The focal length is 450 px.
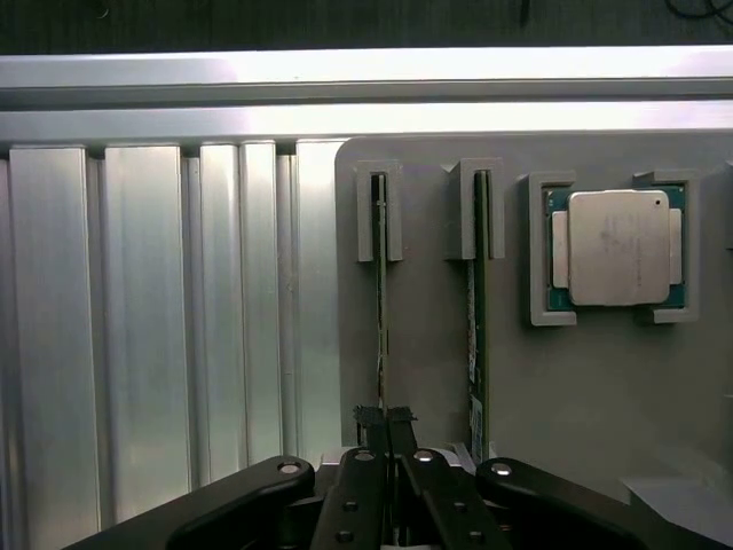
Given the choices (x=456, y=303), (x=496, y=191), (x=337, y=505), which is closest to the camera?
(x=337, y=505)

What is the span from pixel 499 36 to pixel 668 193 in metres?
1.024

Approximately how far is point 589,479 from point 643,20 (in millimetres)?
1228

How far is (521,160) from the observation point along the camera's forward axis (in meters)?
0.181

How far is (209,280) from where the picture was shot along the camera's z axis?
188 mm

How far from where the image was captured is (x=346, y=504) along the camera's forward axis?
8.5 centimetres

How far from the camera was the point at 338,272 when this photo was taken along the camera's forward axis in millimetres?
183

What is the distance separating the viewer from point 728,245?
0.181 metres

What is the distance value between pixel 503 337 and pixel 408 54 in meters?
0.123

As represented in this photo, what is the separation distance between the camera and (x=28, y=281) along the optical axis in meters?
0.186

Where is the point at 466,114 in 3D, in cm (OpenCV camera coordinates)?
(4.2, -7.0, 18.8)

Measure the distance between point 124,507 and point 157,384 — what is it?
0.055 meters

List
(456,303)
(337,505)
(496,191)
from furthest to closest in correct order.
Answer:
1. (456,303)
2. (496,191)
3. (337,505)

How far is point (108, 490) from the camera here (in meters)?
0.191

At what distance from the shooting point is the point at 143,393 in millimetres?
189

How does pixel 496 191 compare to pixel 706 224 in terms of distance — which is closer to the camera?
pixel 496 191

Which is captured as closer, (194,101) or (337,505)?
(337,505)

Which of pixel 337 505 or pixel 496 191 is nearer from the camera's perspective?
pixel 337 505

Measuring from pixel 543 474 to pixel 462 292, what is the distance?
0.298 ft

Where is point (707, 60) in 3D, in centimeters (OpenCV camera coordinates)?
(14.4, -9.2, 18.8)

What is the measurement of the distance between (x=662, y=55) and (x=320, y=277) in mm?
171

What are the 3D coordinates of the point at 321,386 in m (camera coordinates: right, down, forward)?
(-0.018, 0.044, 0.188)

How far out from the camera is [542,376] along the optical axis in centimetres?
18.2
